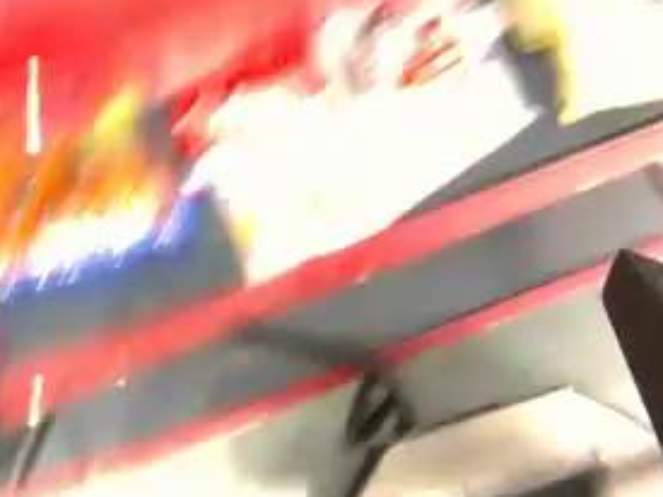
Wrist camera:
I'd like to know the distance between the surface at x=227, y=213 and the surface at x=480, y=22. 26.1 cm.
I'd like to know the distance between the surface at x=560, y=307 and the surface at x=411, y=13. 63.2 cm.
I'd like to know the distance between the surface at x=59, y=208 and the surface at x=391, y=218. 26.4 cm.
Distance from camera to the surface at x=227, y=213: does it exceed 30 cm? Yes.
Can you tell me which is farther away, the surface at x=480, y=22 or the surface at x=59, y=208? The surface at x=480, y=22.
